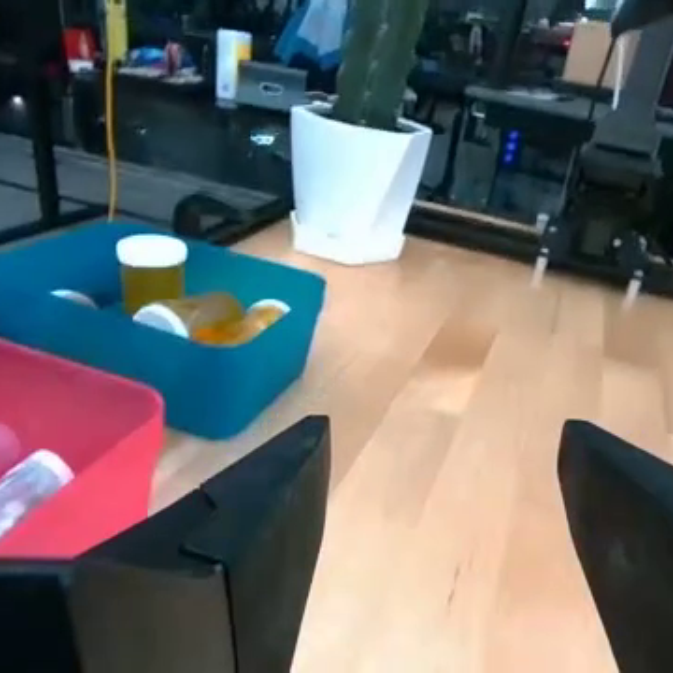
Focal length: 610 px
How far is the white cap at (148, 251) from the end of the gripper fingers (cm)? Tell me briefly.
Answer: Approximately 36.9 centimeters.
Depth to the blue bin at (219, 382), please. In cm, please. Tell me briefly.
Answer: 33.4 centimeters, roughly.
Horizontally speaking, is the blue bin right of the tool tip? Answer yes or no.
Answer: no
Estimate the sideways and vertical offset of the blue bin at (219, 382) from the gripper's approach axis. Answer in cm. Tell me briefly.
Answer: The gripper should go 10.6 centimeters left and 7.9 centimeters down.
